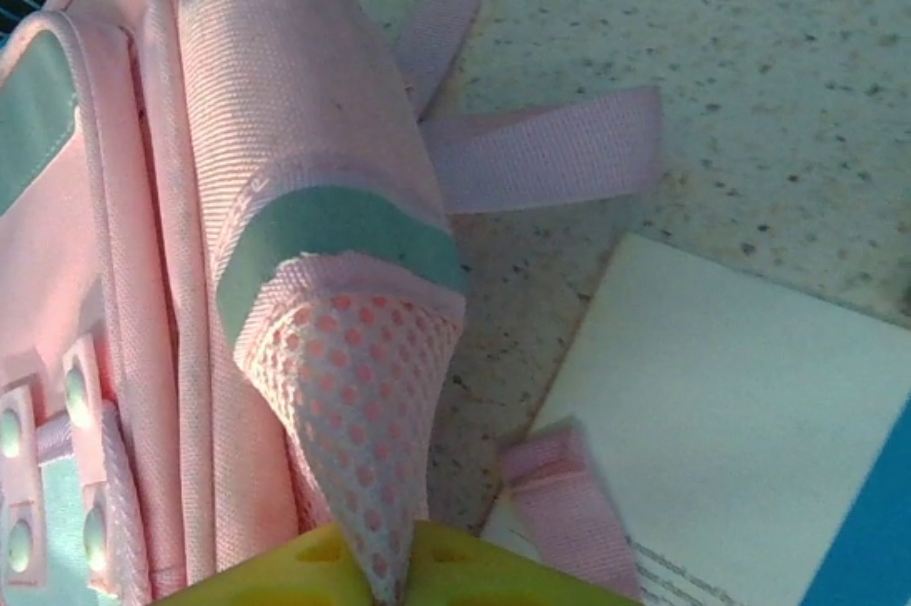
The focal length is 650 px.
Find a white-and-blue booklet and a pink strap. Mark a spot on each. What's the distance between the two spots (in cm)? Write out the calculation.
White-and-blue booklet: at (738, 402), depth ≈ 16.6 cm
Pink strap: at (565, 510), depth ≈ 18.3 cm
Difference in the image plane ≈ 5.2 cm
Depth difference = 18.3 - 16.6 = 1.7 cm
Distance = √(difference in the image plane² + depth difference²) = √(5.2² + 1.7²) = 5.5 cm
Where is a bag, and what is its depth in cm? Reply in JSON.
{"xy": [154, 323], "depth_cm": 13.5}
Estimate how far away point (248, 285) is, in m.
0.089
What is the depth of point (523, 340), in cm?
19.8
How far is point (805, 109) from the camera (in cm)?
16.8
